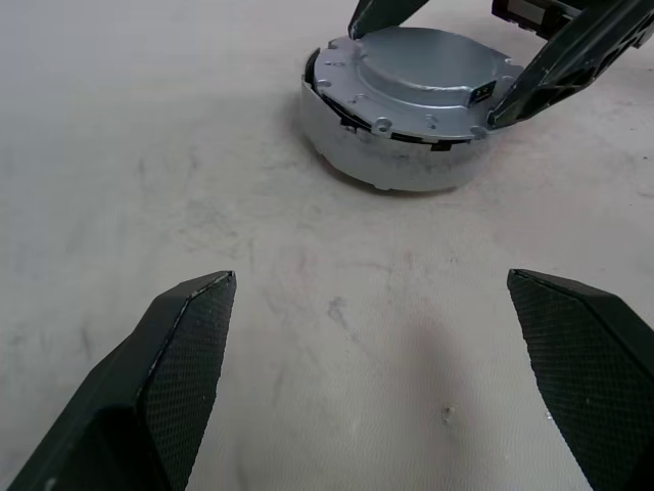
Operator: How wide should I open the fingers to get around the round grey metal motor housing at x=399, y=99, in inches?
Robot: roughly 3.4 in
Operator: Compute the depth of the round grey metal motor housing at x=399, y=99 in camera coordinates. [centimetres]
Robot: roughly 16.0 cm
